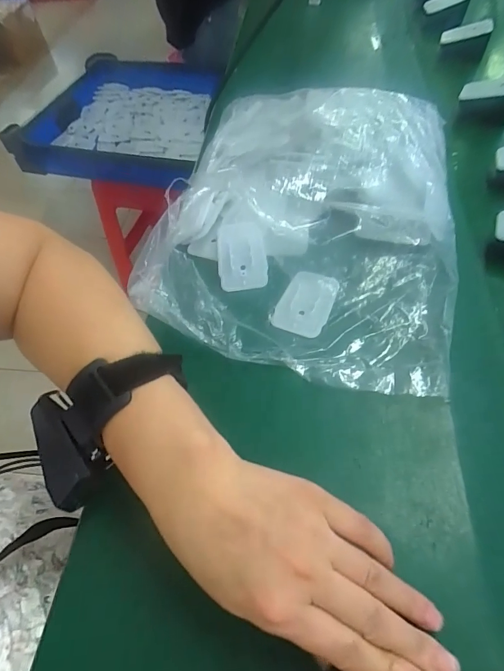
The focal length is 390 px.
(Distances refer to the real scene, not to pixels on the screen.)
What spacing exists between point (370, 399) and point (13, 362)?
3.903ft

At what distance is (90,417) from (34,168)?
0.815 meters

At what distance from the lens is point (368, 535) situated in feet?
0.674

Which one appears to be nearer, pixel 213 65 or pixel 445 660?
pixel 445 660

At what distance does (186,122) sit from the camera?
94.9cm

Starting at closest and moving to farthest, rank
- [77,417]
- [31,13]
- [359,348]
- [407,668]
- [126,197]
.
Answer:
[407,668], [77,417], [359,348], [126,197], [31,13]

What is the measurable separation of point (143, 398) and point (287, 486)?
93mm

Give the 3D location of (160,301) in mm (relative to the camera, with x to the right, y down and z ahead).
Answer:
(-76, -28, 324)

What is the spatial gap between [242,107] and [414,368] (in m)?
0.357

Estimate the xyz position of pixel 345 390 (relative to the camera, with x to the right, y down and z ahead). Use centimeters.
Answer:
(7.0, 4.1, 29.1)

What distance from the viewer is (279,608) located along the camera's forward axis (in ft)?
0.561

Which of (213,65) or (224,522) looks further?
(213,65)

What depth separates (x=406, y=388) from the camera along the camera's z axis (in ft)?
0.924

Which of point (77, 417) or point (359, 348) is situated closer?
point (77, 417)

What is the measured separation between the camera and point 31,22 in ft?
6.253

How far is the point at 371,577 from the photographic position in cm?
19.4

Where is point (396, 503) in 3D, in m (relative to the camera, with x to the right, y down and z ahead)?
(0.092, 0.107, 0.249)

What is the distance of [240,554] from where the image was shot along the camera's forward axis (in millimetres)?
183

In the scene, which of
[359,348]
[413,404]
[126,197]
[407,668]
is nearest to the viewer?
[407,668]

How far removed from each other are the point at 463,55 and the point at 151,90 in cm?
75.1

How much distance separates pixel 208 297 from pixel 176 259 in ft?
0.134

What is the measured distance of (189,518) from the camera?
193 millimetres

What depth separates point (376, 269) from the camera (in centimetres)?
35.4
